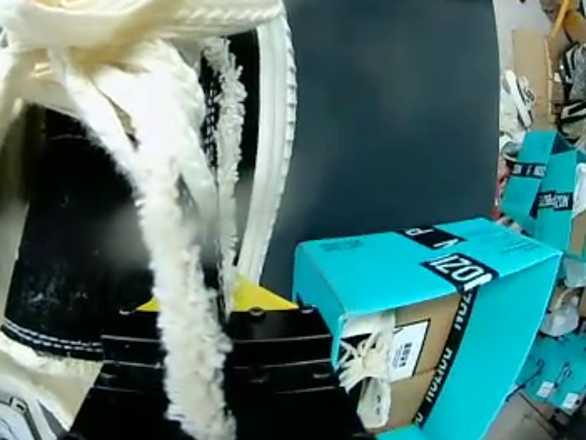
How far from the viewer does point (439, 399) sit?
19.84 inches

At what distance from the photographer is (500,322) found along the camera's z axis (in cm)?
41.4

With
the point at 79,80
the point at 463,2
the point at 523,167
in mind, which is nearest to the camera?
the point at 79,80

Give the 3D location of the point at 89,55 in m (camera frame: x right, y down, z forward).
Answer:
(-0.047, -0.037, 0.065)

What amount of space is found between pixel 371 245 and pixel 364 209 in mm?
48

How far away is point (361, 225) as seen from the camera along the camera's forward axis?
417mm

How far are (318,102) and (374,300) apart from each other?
215 mm

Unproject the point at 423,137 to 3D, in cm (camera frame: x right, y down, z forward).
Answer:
(16.4, -9.4, 40.8)

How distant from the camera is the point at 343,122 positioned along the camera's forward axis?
37.7 centimetres

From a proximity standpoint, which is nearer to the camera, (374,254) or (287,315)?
(287,315)

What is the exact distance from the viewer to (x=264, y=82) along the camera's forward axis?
0.098m

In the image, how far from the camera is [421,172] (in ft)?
1.376

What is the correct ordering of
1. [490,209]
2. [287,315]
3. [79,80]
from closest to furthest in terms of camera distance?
[79,80]
[287,315]
[490,209]

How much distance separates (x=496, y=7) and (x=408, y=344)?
146.8cm

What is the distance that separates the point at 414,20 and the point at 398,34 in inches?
1.35

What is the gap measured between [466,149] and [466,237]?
12.1 centimetres

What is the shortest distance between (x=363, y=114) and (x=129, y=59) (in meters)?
0.344

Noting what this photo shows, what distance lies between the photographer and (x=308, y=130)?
1.216 feet

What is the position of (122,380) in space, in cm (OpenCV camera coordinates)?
(-3.5, 3.9, 6.7)

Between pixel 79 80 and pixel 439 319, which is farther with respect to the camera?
pixel 439 319

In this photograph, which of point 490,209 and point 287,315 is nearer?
point 287,315

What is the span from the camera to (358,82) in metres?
0.369

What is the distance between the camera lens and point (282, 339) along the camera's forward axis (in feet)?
0.273
